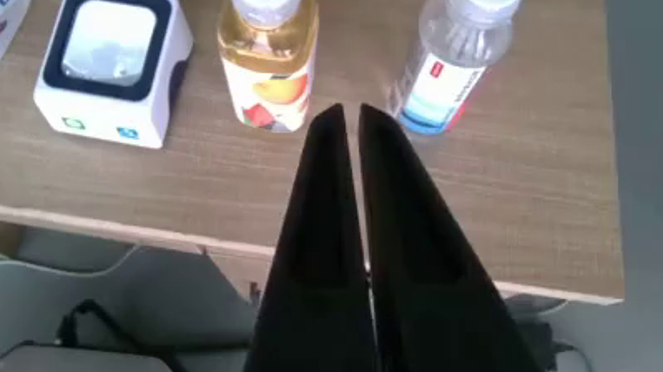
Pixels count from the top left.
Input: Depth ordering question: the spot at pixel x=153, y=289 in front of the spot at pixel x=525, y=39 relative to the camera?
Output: No
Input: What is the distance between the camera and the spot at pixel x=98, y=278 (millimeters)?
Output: Around 1102mm
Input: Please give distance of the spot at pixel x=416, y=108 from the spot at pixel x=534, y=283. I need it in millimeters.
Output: Around 170mm
